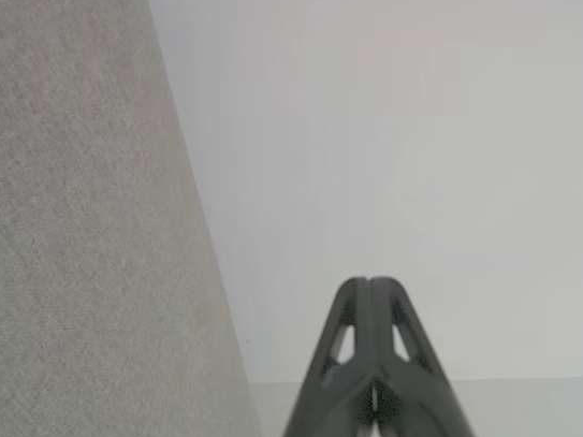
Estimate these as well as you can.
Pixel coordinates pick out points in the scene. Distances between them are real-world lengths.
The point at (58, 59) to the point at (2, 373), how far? 12.6 centimetres.
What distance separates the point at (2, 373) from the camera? 19.7 centimetres.
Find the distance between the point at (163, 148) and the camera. 33.3 centimetres.
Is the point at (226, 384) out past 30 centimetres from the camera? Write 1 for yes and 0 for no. 1
